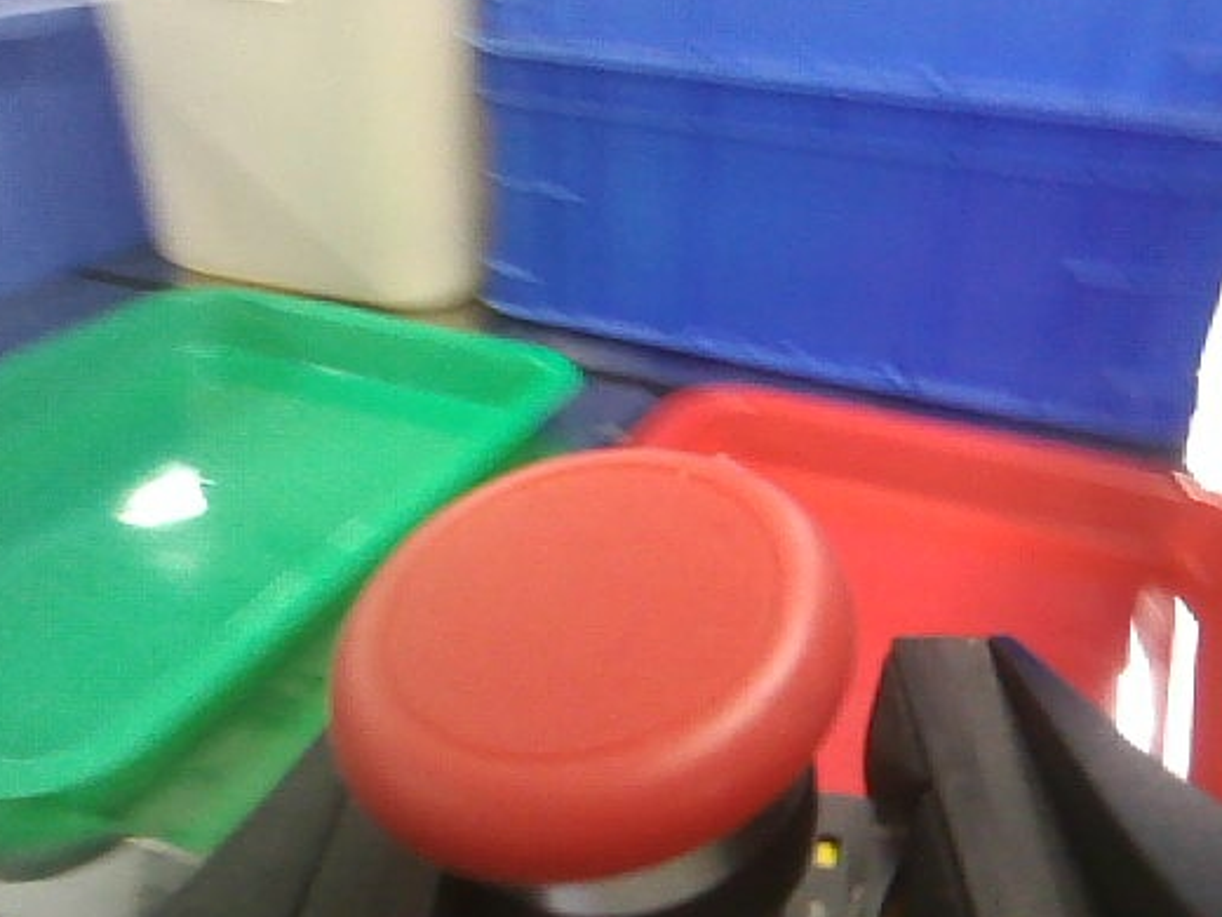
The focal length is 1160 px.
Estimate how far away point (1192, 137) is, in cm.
51.5
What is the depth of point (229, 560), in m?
0.48
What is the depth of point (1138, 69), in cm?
51.7
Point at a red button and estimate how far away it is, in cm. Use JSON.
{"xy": [595, 664], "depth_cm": 7.8}
